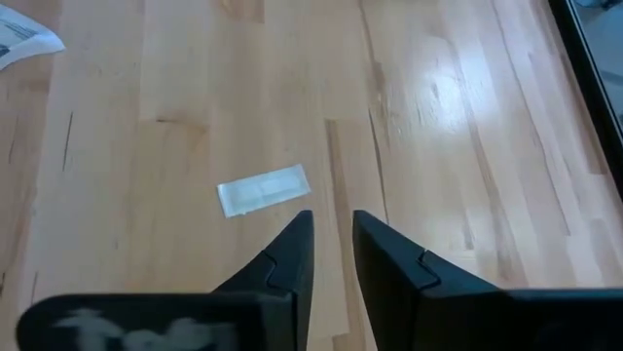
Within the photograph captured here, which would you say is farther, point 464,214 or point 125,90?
point 464,214

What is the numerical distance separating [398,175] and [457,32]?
209 millimetres

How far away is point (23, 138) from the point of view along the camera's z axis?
0.170m

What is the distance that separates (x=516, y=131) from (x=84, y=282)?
405mm

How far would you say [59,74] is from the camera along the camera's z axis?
0.609ft

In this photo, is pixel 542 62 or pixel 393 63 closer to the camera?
pixel 393 63

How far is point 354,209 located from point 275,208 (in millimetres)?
62

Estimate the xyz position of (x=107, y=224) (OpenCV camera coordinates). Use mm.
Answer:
(-112, 28, 174)

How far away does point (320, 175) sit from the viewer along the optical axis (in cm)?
23.5

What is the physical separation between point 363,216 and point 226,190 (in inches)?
4.96

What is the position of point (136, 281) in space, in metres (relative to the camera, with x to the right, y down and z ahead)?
(-0.095, 0.058, 0.171)

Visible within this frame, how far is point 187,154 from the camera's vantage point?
20.1 cm

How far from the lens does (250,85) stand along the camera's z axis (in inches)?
9.22

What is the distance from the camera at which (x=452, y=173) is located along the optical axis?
290mm

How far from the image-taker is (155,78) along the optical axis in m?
0.207

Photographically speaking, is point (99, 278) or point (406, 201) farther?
point (406, 201)

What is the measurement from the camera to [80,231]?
0.168m

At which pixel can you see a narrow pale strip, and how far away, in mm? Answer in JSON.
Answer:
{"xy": [263, 189], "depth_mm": 215}
